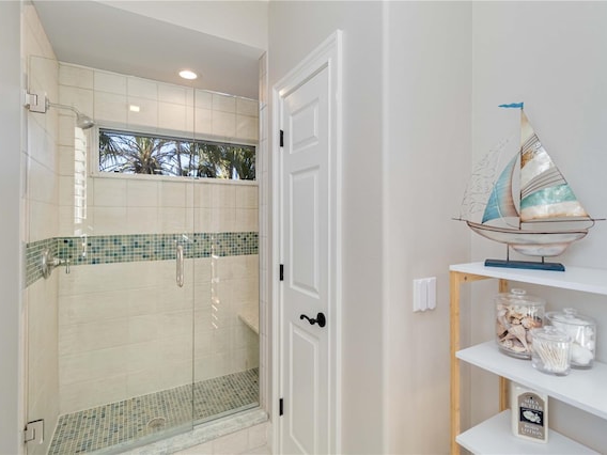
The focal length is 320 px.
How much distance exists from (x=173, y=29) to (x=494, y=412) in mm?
2570

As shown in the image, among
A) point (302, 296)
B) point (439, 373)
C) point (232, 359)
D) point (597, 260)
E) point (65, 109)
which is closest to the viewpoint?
point (597, 260)

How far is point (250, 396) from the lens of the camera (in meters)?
2.32

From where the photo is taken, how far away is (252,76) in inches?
99.2

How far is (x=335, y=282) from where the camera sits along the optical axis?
1406 mm

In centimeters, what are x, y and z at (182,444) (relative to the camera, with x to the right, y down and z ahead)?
(-73, 130, 192)

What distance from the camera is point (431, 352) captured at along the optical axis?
1308mm

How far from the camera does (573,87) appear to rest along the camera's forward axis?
3.62ft

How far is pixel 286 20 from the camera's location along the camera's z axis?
6.01 feet

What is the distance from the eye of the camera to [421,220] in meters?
1.26

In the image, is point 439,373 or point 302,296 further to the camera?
point 302,296

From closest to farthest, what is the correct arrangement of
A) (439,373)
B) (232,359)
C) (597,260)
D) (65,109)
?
(597,260), (439,373), (65,109), (232,359)

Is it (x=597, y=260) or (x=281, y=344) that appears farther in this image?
(x=281, y=344)

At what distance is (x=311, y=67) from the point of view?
1.57 metres

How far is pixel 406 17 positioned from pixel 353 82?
0.99 feet

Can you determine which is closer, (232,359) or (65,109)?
(65,109)

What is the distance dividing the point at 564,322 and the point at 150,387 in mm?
2781

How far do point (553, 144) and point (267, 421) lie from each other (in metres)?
2.16

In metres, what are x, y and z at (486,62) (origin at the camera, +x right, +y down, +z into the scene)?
(0.81, -0.73, 1.39)

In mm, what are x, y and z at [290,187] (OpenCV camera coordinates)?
(-74, -228, 1809)

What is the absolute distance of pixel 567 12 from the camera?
1.11 metres

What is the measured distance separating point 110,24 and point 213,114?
900 mm

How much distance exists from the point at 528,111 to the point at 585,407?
103 centimetres
